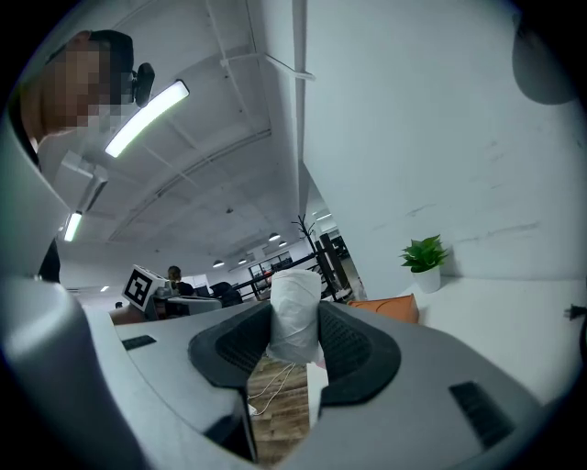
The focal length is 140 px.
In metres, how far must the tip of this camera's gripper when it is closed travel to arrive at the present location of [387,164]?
0.670

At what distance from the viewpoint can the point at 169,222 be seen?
3.404 metres

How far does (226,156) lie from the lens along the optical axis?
240.1 cm

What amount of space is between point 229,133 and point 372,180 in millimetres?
2592

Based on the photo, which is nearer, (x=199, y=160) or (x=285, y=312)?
(x=285, y=312)

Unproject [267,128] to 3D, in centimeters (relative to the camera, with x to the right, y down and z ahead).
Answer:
(-52.5, -197.1, 221.0)

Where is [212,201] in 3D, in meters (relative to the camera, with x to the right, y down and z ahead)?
(-2.422, -0.943, 3.632)

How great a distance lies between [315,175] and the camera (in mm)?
1474

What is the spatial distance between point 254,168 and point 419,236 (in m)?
3.581

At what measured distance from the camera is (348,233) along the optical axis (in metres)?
1.273

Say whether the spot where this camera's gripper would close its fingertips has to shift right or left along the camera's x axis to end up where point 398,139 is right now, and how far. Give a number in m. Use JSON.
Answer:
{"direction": "right", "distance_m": 0.393}

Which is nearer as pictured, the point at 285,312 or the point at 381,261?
the point at 285,312

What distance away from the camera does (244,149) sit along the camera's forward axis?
2.543m

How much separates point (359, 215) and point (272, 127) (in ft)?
7.261

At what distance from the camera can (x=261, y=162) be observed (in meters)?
3.135

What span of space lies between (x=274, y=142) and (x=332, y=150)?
85.48 inches

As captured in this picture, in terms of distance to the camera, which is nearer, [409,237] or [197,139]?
[409,237]

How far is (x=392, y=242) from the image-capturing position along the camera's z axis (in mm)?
689

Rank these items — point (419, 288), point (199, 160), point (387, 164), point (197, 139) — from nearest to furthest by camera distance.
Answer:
point (419, 288) < point (387, 164) < point (197, 139) < point (199, 160)

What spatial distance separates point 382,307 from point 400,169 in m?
0.520

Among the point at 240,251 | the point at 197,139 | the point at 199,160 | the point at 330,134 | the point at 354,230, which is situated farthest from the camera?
the point at 240,251

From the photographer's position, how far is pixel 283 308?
10.2 centimetres

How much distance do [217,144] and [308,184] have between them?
1.869 m

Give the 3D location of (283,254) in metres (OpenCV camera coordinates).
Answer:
(-0.470, 0.864, 5.628)

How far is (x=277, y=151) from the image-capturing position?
8.870ft

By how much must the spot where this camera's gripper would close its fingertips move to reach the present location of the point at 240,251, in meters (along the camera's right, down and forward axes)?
(-2.319, 0.685, 5.536)

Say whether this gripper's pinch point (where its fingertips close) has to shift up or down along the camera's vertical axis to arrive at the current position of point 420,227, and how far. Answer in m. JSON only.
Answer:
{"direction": "up", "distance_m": 0.080}
